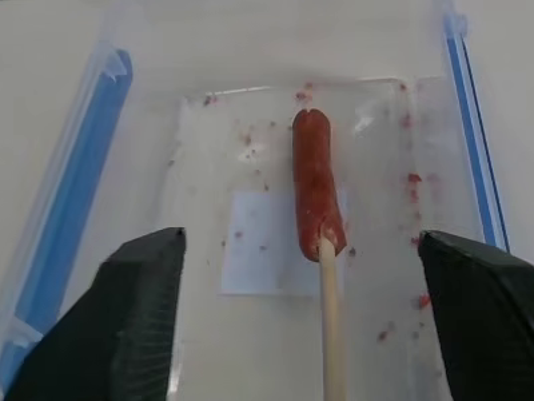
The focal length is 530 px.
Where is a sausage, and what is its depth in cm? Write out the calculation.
Pixel: (318, 215)
Opposite edges: (295, 187), (334, 182)
Size in the image = sqrt((334 - 295)^2 + (187 - 182)^2) = 39 px
Real size: about 1.6 cm
Distance = focal length * real size / size in the image = 530 * 1.6 / 39 = 21.7 cm
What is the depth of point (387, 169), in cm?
24.0
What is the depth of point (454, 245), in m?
0.088
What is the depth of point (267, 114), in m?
0.281
